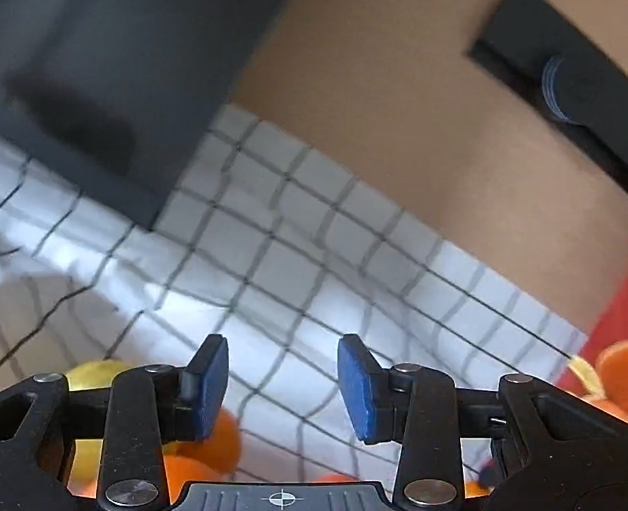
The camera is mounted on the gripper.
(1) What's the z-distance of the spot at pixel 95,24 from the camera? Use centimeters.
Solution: ~23.6 cm
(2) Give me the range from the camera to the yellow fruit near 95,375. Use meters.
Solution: ~0.192 m
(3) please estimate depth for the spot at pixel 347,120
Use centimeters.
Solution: ~40.3 cm
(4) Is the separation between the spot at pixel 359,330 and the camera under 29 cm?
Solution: no
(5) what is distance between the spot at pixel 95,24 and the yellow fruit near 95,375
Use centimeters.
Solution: ~18.4 cm
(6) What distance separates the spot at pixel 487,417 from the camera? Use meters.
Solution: ~0.092 m
